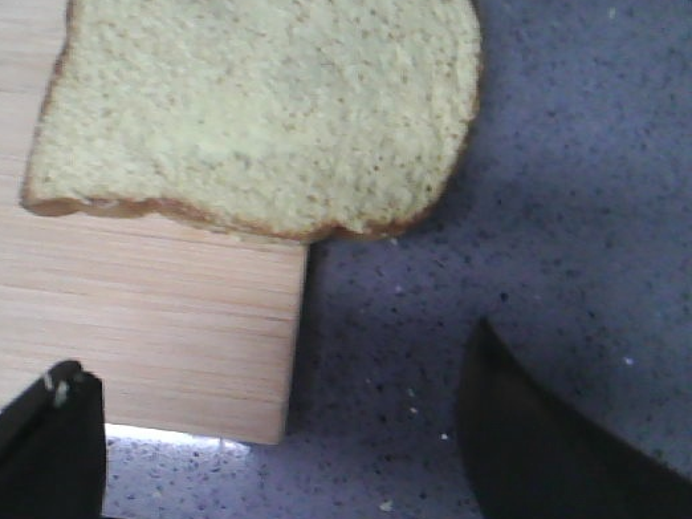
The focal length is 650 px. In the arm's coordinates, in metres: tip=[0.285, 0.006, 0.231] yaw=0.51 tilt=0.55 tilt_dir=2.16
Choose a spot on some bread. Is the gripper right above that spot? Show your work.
Bread: at (263, 77)
Where the gripper would land: (292, 377)
Offset right in the image ~ -0.007 m
Offset up in the image ~ 0.099 m
Image right, in the arm's axes = (cos(yaw), sin(yaw)) = (cos(0.51), sin(0.51)) = (0.873, 0.488)
Image up, in the arm's axes = (-sin(yaw), cos(yaw)) = (-0.488, 0.873)
Move = offset right * image right + offset up * image up = -0.007 * (0.873, 0.488) + 0.099 * (-0.488, 0.873) = (-0.054, 0.083) m
Target = tip + move = (0.285, 0.006) + (-0.054, 0.083) = (0.231, 0.089) m
Distance to move = sqrt((-0.054)**2 + 0.083**2) = 0.099 m
Lined up (within 0.02 m)? 0.099 >= 0.02, so no
